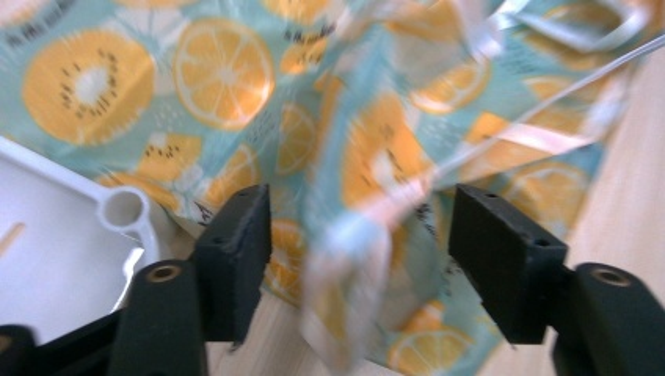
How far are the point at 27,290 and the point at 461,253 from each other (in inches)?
6.44

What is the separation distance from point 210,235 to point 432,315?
87 millimetres

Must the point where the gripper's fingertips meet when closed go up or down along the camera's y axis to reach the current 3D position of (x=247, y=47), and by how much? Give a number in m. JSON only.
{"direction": "up", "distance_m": 0.071}

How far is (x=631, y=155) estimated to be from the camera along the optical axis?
0.649ft

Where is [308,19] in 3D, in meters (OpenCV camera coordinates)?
(-0.012, -0.080, 0.160)

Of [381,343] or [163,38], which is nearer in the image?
[381,343]

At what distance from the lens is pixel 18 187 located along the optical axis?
143 millimetres

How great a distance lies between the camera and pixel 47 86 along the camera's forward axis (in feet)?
0.431

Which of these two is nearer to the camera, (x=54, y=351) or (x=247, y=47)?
(x=54, y=351)

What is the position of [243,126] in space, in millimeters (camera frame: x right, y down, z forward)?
(-39, -27, 149)

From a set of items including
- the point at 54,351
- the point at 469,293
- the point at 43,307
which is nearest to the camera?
the point at 54,351

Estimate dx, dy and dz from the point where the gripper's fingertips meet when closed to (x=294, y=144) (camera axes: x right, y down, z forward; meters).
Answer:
(-0.026, -0.026, 0.035)

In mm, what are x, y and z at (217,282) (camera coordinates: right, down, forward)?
(-23, 19, 68)

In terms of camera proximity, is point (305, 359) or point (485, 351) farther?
point (305, 359)

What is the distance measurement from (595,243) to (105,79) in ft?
0.809

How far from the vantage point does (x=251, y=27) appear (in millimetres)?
154

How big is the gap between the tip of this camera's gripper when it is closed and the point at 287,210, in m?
0.038

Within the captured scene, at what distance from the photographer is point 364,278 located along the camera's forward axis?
0.308 ft

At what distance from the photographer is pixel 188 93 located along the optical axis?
14.7cm

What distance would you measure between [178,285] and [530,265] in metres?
0.068

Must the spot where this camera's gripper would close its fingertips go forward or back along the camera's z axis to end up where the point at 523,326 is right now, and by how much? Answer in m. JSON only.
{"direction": "back", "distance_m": 0.041}

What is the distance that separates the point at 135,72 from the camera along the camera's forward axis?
0.141 m

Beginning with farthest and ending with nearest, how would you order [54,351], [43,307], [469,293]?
1. [43,307]
2. [469,293]
3. [54,351]

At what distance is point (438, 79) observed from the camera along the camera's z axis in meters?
0.165

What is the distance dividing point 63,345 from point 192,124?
0.105 m

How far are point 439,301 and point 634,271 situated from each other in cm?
13.6

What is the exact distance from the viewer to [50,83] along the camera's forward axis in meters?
0.132
